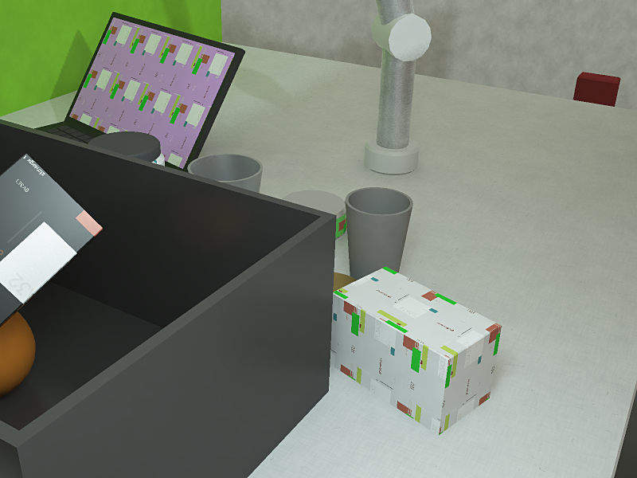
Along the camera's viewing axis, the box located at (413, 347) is 60.9 centimetres out.
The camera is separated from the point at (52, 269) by 54.3 centimetres.
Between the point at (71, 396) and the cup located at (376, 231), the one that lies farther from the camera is the cup located at (376, 231).
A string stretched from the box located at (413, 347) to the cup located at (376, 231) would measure 17.6 centimetres.
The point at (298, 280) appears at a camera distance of 56.1 centimetres.
